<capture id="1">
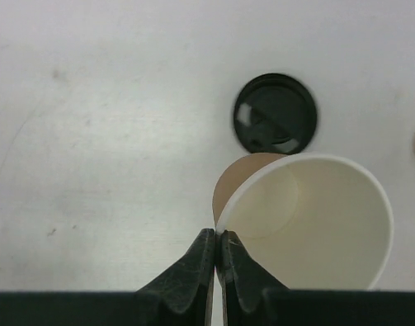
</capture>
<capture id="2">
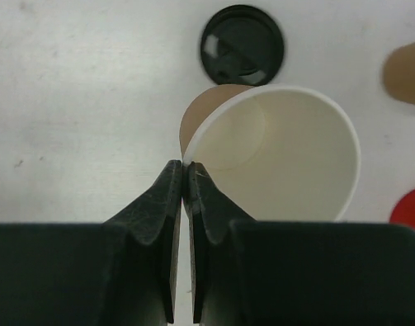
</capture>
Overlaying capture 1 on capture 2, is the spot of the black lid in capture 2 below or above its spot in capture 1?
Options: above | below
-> above
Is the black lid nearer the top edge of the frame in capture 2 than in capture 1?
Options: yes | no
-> yes
